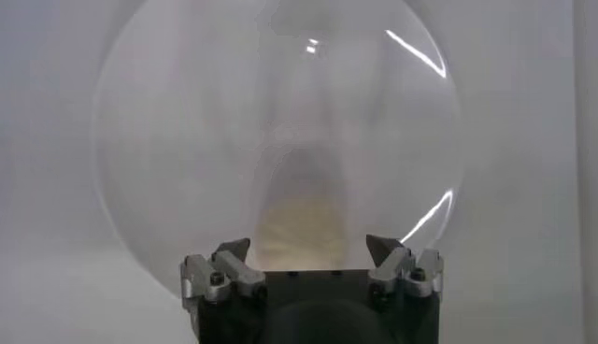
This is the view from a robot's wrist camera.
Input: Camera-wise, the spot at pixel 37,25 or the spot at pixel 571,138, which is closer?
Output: The spot at pixel 37,25.
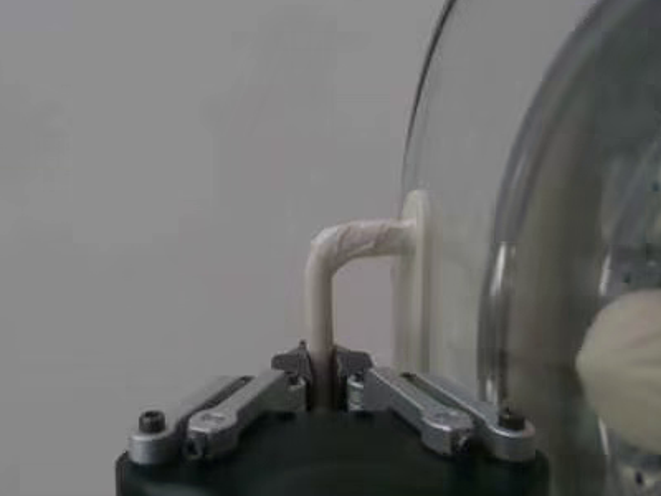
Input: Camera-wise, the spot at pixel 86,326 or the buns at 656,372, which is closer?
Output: The buns at 656,372.
